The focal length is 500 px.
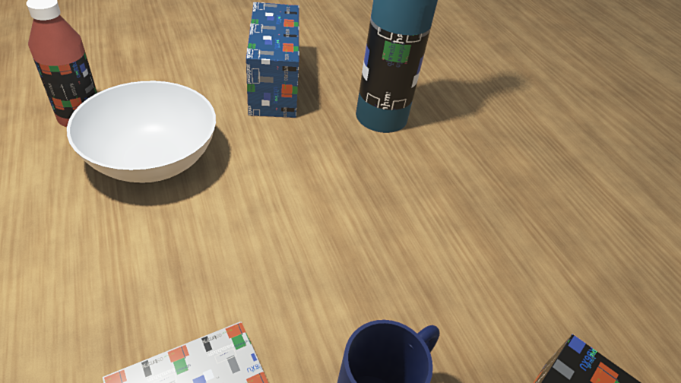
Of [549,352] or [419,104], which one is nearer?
[549,352]

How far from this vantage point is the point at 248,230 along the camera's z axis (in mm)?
556

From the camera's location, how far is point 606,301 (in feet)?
1.772

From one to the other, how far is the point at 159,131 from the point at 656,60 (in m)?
0.887

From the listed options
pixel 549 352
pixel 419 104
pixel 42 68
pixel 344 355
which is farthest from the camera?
pixel 419 104

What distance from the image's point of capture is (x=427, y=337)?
393mm

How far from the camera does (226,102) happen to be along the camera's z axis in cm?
71.2

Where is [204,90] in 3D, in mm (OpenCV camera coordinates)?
(-197, -146, 725)

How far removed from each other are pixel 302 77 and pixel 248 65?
0.149 m

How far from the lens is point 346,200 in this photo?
604 mm

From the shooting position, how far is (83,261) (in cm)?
50.7

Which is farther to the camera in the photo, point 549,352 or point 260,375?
point 549,352

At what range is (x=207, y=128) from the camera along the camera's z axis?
2.013ft

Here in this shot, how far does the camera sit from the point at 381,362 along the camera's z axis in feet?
1.409

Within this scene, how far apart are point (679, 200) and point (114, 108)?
0.743m

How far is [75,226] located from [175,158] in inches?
5.45

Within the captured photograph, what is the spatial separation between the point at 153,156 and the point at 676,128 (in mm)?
778

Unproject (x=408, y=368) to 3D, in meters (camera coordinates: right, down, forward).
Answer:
(0.055, 0.144, 0.407)

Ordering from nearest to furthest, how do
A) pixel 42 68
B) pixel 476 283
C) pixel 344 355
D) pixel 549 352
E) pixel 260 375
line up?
pixel 344 355 → pixel 260 375 → pixel 549 352 → pixel 476 283 → pixel 42 68

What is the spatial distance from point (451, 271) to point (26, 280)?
43.0cm

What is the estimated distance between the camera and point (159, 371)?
415mm

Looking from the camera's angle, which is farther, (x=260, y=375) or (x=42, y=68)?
(x=42, y=68)

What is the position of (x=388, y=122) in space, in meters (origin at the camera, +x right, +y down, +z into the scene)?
(0.066, -0.095, 0.688)
